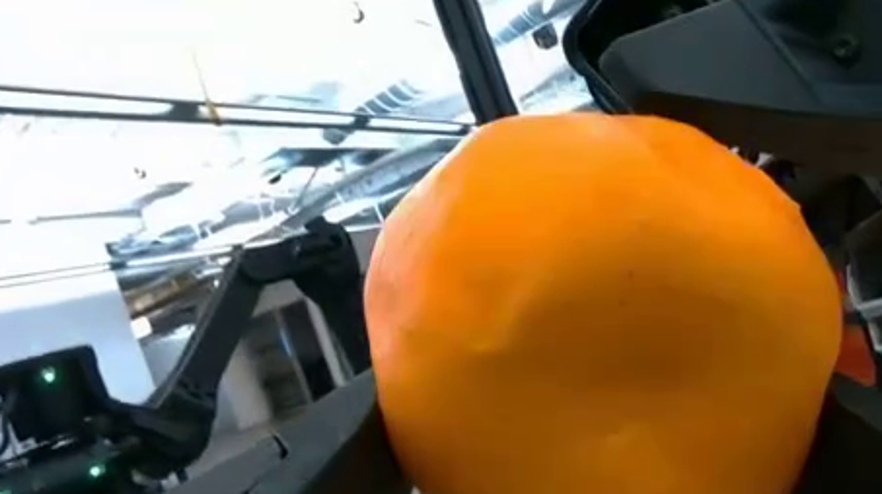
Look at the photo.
Q1. Check the distance from my fingertips to the orange @ x=604, y=327. Use a full sentence.
A1. The separation between the fingertips and the orange @ x=604, y=327 measures 0.040 m.

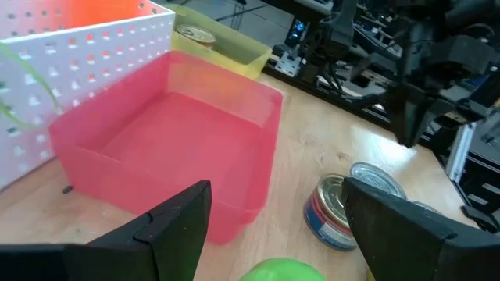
Q2. Check the distance from my fingertips to the empty red tray @ x=169, y=128. Use a full sentence.
A2. The separation between the fingertips and the empty red tray @ x=169, y=128 measures 0.271 m.

